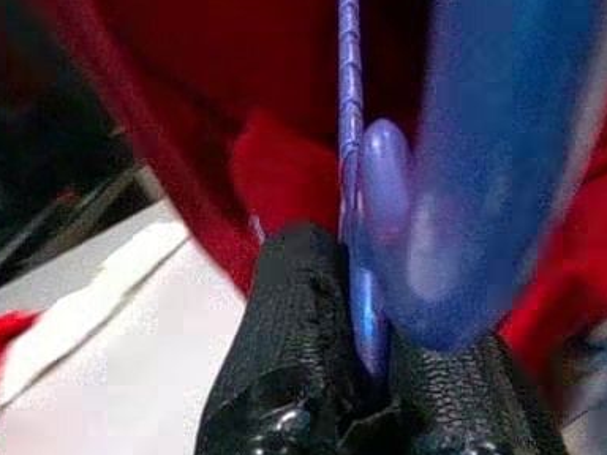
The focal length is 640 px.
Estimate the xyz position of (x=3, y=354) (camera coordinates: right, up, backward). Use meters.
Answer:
(-0.367, -0.155, -0.785)

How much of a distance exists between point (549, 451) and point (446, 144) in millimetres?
32

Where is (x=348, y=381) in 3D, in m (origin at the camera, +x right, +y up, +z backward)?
(0.005, -0.016, -0.067)

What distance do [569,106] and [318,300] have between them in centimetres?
3.3

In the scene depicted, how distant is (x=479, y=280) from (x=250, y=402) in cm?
2.5

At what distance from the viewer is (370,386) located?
71 mm

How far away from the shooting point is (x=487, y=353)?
68 mm

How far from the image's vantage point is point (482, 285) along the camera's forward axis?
0.063m

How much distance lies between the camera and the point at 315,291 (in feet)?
0.239

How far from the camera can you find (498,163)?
2.30 inches

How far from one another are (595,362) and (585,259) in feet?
0.139

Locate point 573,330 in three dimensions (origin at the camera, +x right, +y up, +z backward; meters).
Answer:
(0.080, -0.030, -0.187)

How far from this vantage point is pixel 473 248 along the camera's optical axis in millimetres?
63

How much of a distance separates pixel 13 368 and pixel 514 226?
80.1 centimetres

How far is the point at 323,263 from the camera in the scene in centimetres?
7.7

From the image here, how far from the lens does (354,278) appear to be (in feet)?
0.252

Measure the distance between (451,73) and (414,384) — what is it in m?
0.031

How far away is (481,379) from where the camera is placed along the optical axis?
0.065 metres
